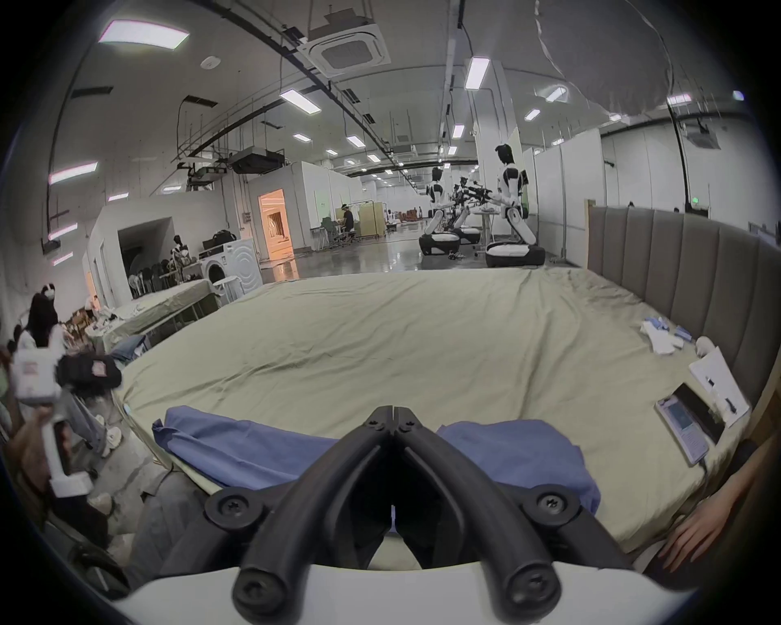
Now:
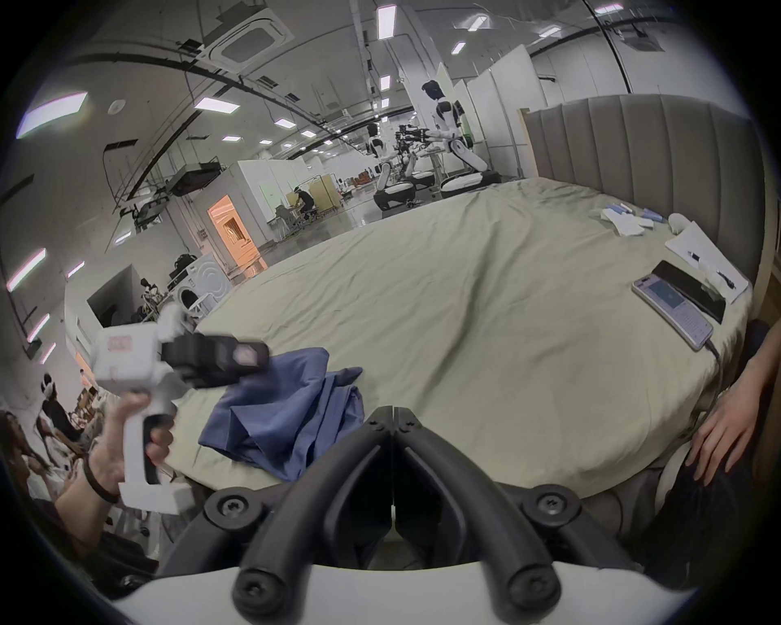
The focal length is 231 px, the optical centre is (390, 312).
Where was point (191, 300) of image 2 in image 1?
[217, 276]
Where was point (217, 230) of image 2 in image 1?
[261, 218]
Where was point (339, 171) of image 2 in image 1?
[390, 202]
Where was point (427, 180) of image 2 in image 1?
[473, 237]
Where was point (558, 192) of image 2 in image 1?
[604, 292]
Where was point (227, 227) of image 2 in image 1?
[271, 219]
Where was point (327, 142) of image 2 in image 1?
[388, 171]
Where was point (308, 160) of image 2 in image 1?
[364, 183]
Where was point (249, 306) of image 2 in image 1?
[285, 313]
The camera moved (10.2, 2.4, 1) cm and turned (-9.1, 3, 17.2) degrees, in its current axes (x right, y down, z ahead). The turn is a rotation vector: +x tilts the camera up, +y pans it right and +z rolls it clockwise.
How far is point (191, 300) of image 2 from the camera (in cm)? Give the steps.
In image 1: (217, 276)
Lens distortion: too large to triangulate
Depth ≈ 221.5 cm
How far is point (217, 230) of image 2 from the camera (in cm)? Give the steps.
In image 1: (261, 218)
Lens distortion: too large to triangulate
Depth ≈ 618.5 cm
